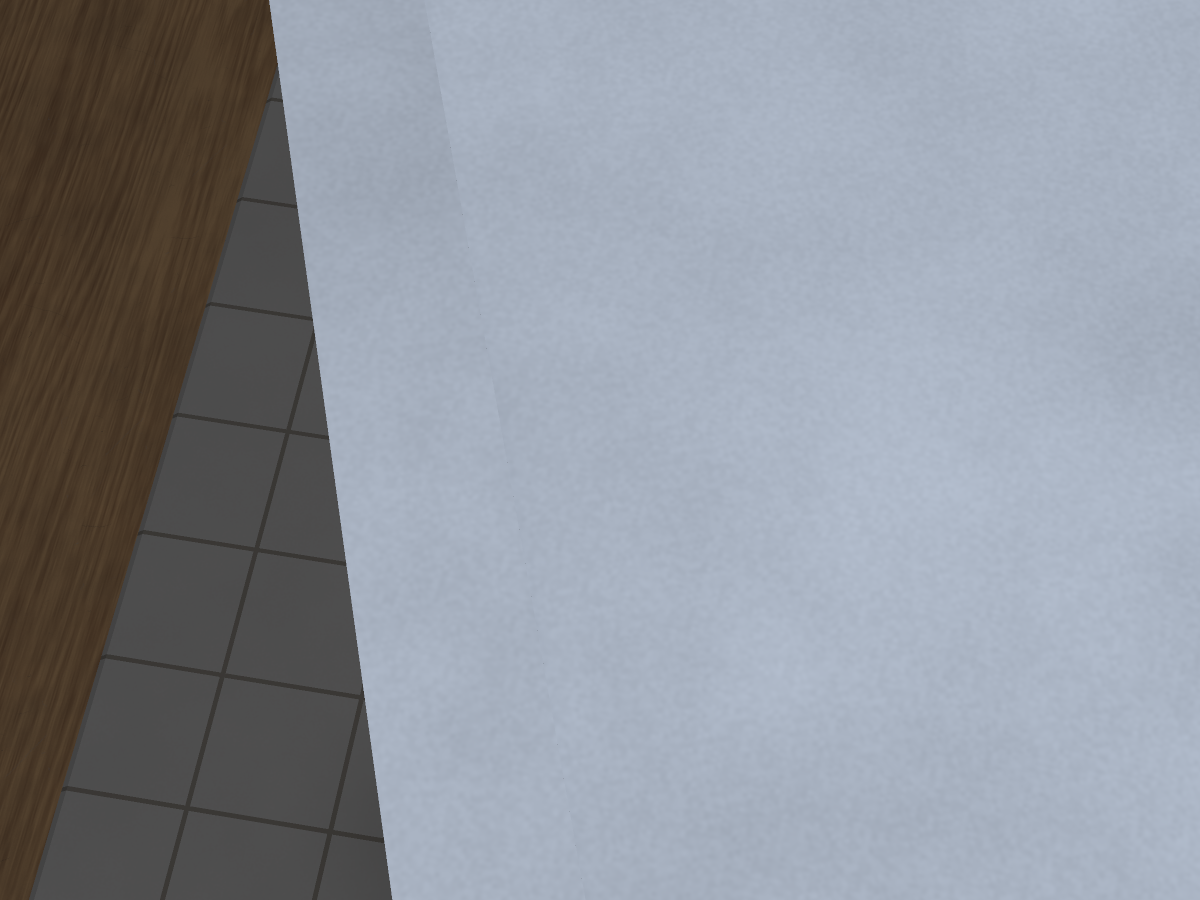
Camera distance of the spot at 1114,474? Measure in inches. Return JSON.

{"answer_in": 8.7}

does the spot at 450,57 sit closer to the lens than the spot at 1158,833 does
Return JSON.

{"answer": false}

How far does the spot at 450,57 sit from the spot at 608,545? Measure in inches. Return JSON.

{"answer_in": 2.4}

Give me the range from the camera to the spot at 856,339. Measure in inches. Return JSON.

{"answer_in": 8.9}

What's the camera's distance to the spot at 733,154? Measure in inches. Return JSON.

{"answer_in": 9.4}

